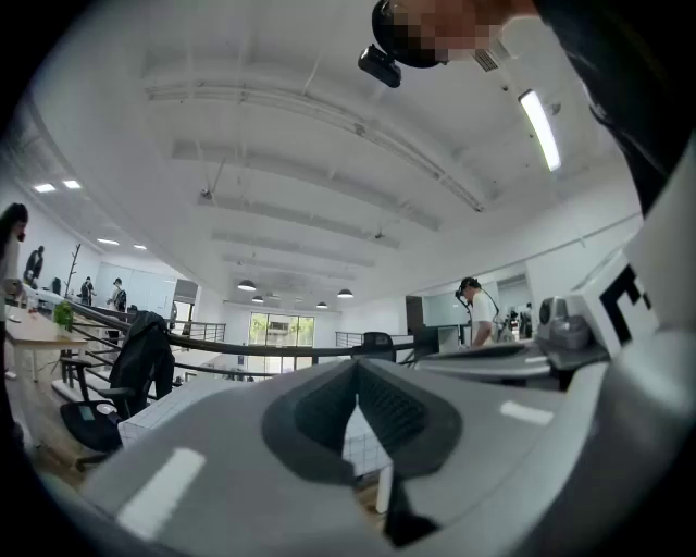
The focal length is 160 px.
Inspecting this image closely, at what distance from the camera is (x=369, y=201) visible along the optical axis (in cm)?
282.4

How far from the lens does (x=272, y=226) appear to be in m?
3.603

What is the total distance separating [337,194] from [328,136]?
1124mm

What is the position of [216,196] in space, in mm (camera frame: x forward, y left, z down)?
(2518, 2671, -1637)

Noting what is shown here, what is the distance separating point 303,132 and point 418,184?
1.986 metres

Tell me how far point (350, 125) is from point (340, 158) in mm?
623

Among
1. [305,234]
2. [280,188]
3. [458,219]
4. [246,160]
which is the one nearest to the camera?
[246,160]

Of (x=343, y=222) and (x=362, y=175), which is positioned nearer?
(x=362, y=175)

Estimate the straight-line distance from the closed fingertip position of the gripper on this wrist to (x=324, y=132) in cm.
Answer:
260.4

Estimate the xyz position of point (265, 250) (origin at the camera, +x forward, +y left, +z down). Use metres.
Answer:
(4.293, 2.411, -0.784)

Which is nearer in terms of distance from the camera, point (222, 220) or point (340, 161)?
point (340, 161)

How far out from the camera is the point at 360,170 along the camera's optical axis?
234.6 cm

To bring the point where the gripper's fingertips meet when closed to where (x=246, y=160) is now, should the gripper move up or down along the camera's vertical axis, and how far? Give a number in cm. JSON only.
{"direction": "up", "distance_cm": 185.6}

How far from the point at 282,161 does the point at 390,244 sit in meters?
3.183

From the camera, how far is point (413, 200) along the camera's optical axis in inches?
114.24

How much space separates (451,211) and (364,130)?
248.4 centimetres

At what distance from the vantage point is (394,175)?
239.4cm

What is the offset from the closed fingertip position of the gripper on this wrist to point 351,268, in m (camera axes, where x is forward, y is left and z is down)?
(5.317, -0.013, -0.396)

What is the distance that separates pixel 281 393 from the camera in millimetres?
61

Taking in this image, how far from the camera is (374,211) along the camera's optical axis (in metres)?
3.292

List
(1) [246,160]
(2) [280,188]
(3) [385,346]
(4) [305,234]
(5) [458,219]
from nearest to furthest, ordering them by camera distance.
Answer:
(3) [385,346]
(1) [246,160]
(2) [280,188]
(5) [458,219]
(4) [305,234]

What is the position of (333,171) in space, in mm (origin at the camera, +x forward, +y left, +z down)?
(2381, 291, -1747)

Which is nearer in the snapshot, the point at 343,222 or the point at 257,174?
the point at 257,174

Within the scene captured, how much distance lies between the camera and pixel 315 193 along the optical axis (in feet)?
9.289

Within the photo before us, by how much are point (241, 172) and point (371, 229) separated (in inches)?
115.01

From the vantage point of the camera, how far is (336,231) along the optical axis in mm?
3770

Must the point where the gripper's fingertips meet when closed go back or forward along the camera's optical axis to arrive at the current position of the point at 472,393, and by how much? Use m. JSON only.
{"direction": "back", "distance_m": 0.058}
